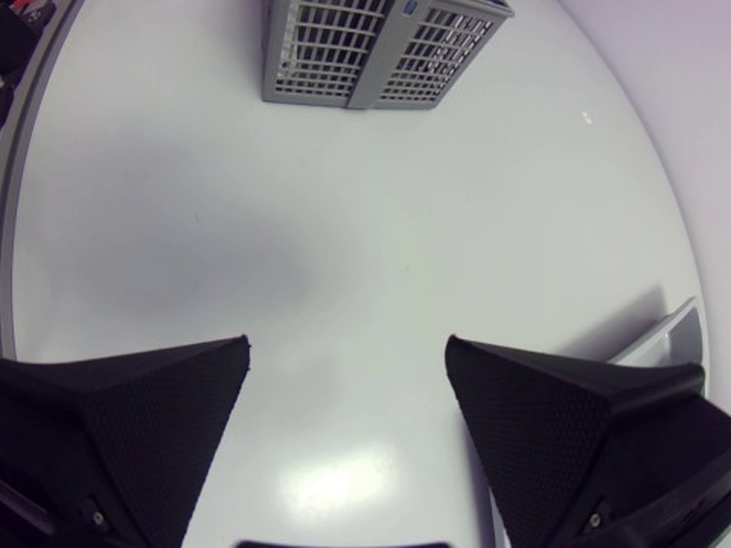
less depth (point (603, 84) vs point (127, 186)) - Point (127, 186).
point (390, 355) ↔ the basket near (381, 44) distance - 19.2cm.
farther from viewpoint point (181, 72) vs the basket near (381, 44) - Point (181, 72).
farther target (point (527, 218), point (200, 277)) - Point (527, 218).
